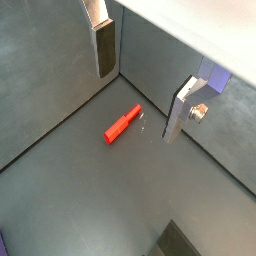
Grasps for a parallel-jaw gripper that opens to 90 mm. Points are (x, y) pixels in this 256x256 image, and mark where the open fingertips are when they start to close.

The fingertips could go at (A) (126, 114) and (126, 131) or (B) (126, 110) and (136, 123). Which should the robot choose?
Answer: B

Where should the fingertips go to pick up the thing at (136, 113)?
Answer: [[113, 116], [129, 142]]

